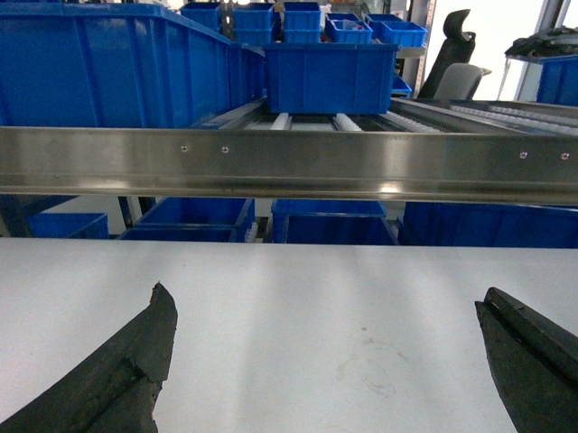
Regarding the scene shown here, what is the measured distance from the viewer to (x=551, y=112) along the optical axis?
1.154 meters

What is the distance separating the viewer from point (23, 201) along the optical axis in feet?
2.729

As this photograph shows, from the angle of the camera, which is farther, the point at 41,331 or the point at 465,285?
the point at 465,285

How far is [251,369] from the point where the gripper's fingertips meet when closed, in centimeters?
31.8

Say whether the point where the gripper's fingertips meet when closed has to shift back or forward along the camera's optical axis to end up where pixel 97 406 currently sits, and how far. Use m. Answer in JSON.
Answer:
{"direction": "back", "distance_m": 0.028}

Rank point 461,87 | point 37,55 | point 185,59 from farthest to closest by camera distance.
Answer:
point 461,87, point 185,59, point 37,55

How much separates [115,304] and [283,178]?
0.933 feet

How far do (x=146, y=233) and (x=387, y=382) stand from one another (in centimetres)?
99.6

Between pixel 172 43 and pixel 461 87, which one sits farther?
pixel 461 87

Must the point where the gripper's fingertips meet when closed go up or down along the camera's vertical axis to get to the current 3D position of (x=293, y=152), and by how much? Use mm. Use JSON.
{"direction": "up", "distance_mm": 125}

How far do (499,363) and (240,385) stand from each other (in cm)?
32.4

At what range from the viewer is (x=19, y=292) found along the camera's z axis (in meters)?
0.492

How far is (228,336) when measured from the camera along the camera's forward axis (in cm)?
42.4

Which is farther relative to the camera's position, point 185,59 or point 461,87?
point 461,87

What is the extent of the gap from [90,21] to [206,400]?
1.569 feet

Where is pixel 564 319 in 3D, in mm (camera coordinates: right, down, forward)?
(336, 121, 459)

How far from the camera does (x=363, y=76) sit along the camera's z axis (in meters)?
0.946

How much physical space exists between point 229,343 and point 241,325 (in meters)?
0.031

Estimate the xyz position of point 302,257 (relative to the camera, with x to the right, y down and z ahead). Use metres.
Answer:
(0.007, 0.051, 0.569)

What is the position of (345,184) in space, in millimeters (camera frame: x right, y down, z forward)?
(70, -60, 540)

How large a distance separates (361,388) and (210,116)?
1.968 ft

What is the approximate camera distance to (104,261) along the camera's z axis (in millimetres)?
553

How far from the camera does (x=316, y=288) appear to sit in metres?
0.504

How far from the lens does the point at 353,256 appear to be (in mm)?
571

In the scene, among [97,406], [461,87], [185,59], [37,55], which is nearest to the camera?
[97,406]

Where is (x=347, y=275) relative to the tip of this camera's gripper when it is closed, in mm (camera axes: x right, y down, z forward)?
(63, 52, 430)

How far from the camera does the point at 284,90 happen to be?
96.2 cm
